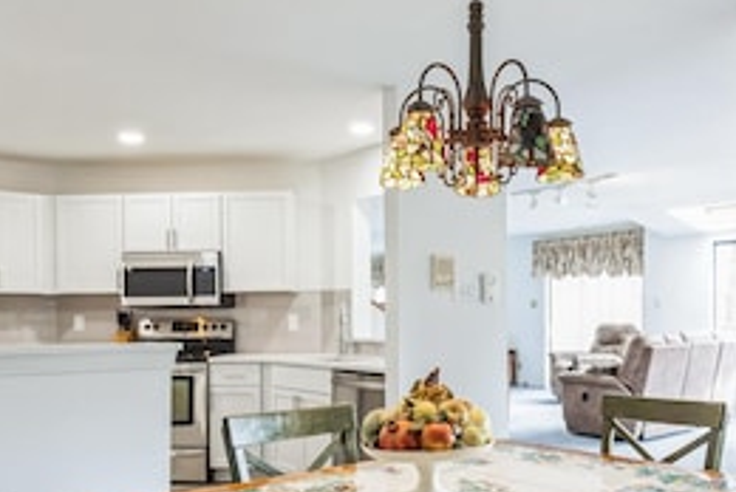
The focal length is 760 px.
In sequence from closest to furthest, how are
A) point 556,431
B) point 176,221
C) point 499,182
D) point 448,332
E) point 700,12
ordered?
point 499,182 < point 700,12 < point 448,332 < point 176,221 < point 556,431

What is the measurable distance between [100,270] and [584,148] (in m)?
3.84

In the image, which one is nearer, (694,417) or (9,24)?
(694,417)

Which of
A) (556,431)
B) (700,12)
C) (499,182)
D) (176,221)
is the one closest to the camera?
(499,182)

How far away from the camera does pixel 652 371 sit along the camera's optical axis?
6865mm

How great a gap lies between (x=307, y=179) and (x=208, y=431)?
2090 mm

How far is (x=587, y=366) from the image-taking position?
8.02 metres

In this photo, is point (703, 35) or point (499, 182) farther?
point (703, 35)

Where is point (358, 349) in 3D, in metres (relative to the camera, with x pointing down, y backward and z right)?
(0.83, -5.81, -0.06)

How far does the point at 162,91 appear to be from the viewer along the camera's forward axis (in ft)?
14.6

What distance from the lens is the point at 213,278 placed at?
18.9ft

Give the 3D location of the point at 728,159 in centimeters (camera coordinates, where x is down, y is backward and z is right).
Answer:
(-67, -628, 299)

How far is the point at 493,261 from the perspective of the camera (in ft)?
14.8

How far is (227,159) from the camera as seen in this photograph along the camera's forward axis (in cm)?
620

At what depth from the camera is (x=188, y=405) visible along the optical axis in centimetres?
547

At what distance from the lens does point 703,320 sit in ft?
30.6

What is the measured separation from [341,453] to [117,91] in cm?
288

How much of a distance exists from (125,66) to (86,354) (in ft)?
5.45

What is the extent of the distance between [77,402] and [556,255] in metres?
8.76

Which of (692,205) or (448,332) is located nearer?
(448,332)

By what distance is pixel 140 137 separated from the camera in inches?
215

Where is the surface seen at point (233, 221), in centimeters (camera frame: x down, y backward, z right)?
(-14, -593, -101)

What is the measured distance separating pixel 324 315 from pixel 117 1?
318 centimetres
